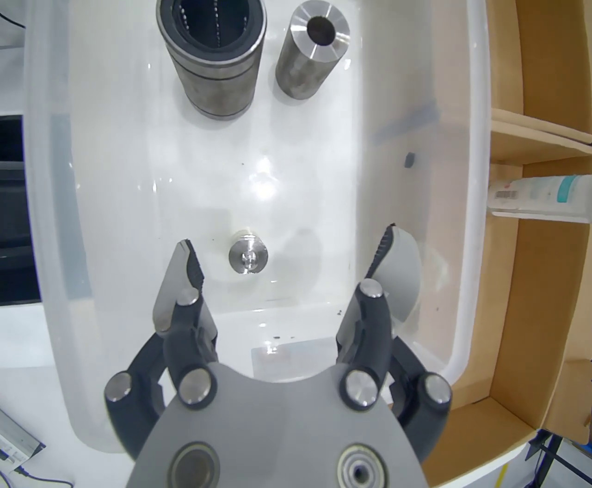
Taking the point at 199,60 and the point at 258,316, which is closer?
the point at 199,60

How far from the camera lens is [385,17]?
0.503ft

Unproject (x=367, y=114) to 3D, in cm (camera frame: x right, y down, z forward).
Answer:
(7.0, -10.5, 18.5)

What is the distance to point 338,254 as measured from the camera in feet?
0.666

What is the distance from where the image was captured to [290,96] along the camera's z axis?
0.571 feet

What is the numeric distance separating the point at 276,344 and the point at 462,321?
0.144m

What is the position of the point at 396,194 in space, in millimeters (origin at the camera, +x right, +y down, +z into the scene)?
(81, -31, 160)

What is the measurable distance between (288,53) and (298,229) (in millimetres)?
124

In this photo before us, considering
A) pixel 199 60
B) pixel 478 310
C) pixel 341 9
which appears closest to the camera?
pixel 199 60

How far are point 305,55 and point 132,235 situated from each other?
0.170m

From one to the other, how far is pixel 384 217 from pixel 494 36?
0.256m

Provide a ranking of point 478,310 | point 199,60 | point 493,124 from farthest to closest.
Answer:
1. point 478,310
2. point 493,124
3. point 199,60

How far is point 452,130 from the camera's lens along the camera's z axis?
0.113 meters

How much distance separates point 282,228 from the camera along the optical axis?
18.9cm

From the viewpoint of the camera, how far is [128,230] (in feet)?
0.534

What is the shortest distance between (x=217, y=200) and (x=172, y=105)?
76mm

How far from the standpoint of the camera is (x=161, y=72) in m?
0.155

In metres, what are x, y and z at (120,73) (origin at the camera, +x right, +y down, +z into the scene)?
(-0.116, -0.116, 0.147)

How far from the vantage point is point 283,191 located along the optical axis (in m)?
0.185

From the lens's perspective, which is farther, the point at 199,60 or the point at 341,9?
the point at 341,9

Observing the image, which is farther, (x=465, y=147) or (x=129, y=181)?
(x=129, y=181)

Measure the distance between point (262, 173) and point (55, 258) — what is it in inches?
5.37

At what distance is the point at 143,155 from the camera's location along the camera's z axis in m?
0.160
